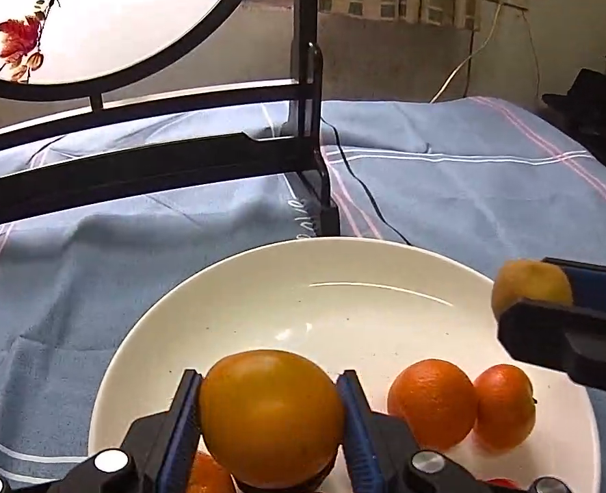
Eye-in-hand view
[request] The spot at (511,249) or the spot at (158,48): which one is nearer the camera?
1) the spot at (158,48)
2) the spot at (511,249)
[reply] 1
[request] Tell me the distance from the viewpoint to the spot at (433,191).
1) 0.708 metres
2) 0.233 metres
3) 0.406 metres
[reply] 3
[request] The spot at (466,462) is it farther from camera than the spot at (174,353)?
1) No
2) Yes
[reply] 1
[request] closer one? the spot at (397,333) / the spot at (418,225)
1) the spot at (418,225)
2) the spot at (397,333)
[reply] 2
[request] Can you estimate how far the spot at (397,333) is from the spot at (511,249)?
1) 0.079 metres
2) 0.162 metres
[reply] 2
